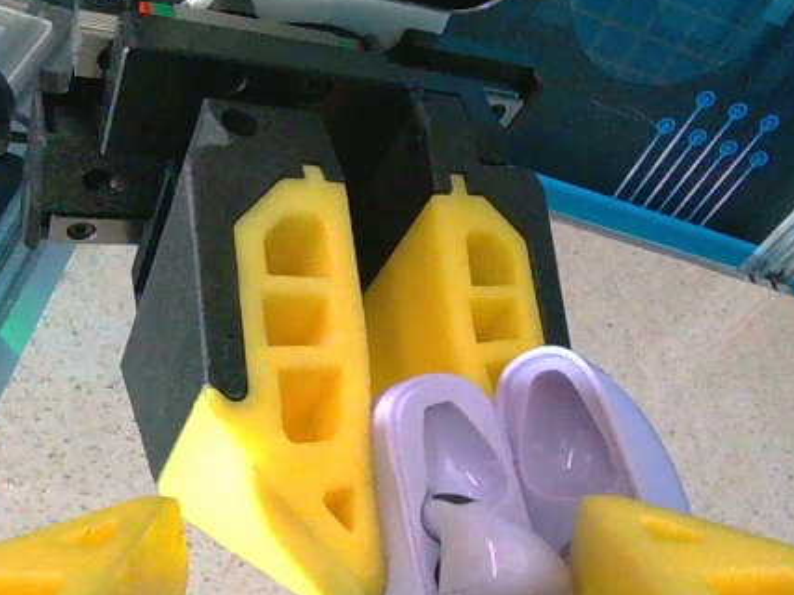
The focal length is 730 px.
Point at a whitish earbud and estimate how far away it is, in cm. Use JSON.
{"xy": [502, 575], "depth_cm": 8.2}
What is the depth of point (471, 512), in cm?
9.0
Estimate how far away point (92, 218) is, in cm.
14.0
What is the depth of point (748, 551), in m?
0.07
